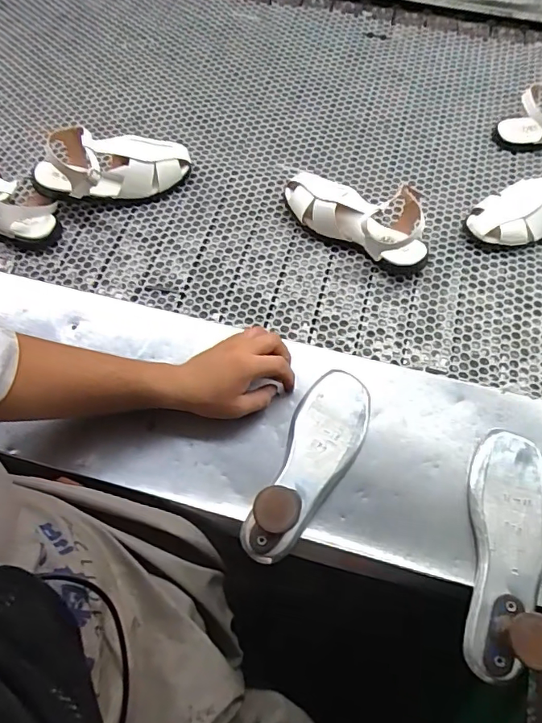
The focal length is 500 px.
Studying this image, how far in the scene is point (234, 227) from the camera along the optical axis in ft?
2.724

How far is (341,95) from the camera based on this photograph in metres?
1.006

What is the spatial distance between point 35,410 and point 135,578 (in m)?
0.217

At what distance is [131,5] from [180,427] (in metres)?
1.051

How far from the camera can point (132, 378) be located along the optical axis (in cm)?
57.4

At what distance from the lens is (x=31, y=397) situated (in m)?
0.536

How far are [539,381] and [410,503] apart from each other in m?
0.269

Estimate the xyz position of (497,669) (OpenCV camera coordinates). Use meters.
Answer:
(0.228, 0.310, 0.499)

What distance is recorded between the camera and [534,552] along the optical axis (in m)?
0.553

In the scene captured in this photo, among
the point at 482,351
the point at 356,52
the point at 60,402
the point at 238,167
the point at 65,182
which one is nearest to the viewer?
the point at 60,402

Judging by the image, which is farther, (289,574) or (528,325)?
(289,574)

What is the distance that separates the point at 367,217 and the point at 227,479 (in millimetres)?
433

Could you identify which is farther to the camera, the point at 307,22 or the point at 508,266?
the point at 307,22

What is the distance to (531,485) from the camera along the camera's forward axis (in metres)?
0.582

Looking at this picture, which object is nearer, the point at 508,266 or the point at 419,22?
the point at 508,266

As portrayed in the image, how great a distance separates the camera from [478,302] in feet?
2.443

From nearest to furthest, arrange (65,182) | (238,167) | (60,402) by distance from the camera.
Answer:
(60,402) → (65,182) → (238,167)

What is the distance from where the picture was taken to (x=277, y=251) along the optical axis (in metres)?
0.791

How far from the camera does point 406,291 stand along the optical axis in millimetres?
750

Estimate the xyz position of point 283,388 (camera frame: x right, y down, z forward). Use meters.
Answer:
(0.017, 0.035, 0.648)

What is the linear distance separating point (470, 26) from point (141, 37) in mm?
711

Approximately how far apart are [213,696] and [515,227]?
0.747m

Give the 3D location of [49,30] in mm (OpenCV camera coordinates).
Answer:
(-498, -743, 1130)
